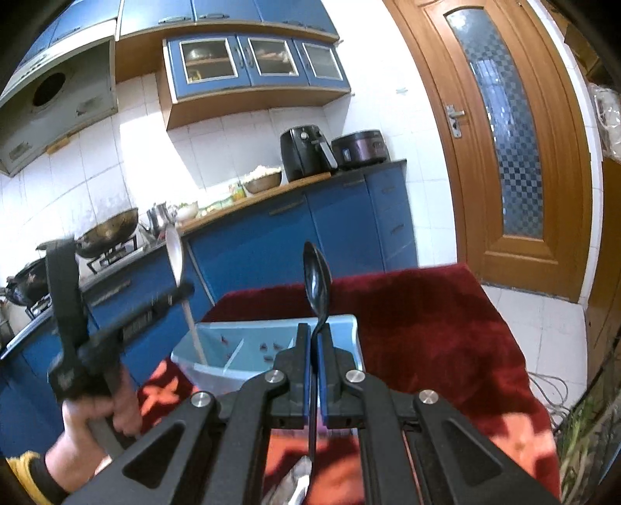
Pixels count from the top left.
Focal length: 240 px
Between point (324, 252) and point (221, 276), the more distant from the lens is point (324, 252).
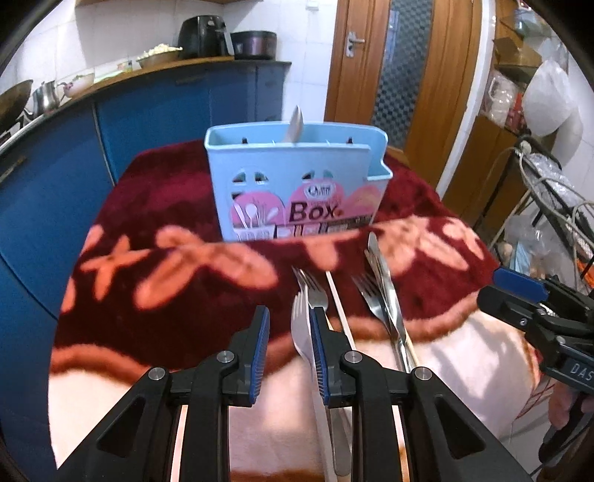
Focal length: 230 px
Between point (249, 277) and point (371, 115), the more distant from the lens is point (371, 115).
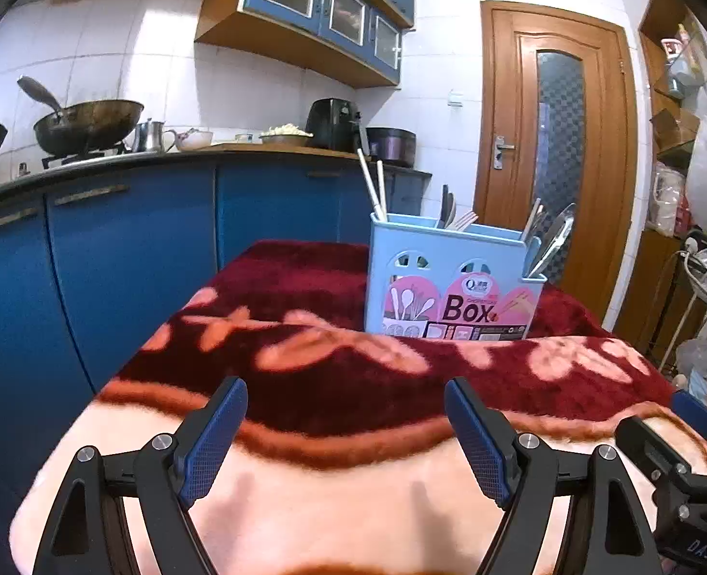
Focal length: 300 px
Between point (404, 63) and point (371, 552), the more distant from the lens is point (404, 63).
